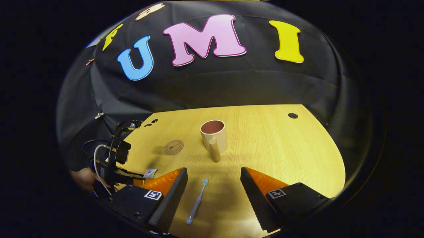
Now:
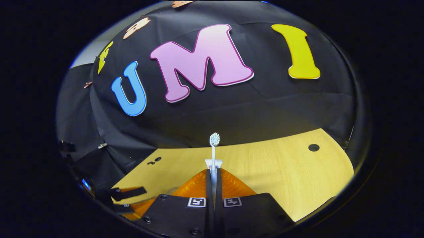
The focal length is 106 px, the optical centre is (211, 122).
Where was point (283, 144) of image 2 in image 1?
[266, 110]
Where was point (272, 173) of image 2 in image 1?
[256, 127]
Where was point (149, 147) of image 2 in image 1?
[145, 112]
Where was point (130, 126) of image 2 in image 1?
[130, 91]
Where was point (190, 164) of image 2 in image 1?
[186, 121]
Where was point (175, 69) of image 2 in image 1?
[184, 42]
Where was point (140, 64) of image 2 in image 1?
[152, 38]
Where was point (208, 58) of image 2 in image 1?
[212, 37]
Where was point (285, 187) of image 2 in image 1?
[267, 137]
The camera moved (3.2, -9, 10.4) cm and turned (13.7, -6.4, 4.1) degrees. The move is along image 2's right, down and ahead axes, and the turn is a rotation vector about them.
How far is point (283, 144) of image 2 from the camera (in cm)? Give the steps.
Match in image 1: (266, 110)
Lens distortion: too large to triangulate
Depth by eye ≈ 38.3 cm
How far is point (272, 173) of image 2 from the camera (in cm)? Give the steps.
Match in image 1: (256, 127)
Lens distortion: too large to triangulate
Depth by eye ≈ 27.4 cm
